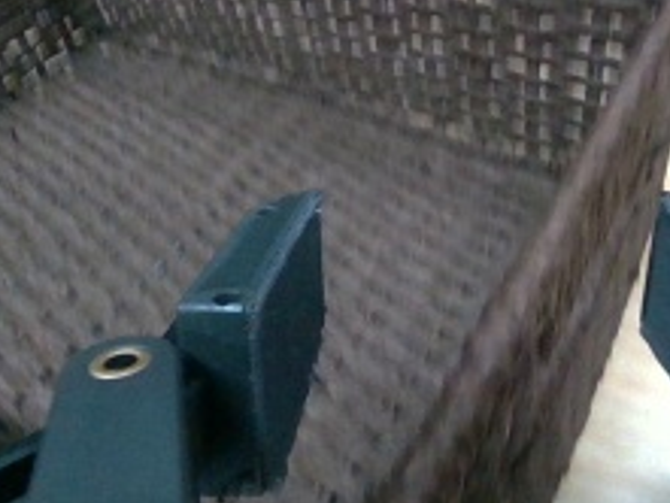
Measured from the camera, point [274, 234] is 9 cm away.
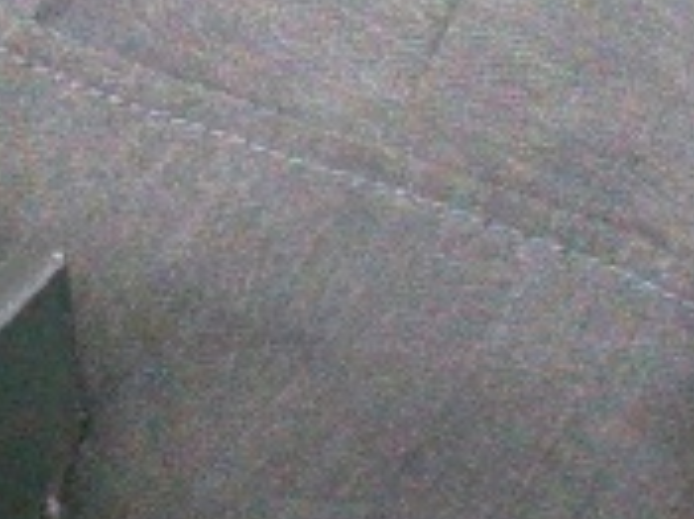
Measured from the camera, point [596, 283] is 12 cm away.
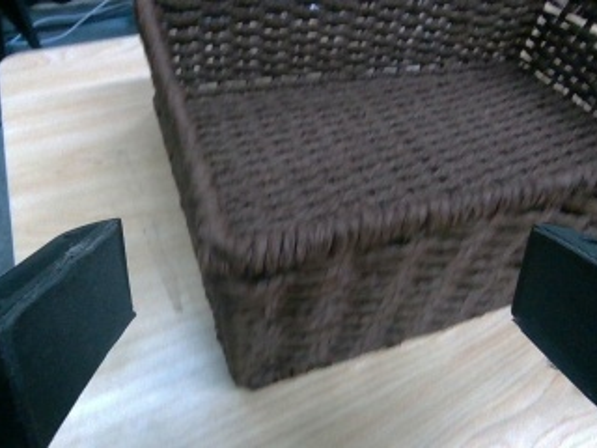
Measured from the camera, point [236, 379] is 19 cm away.
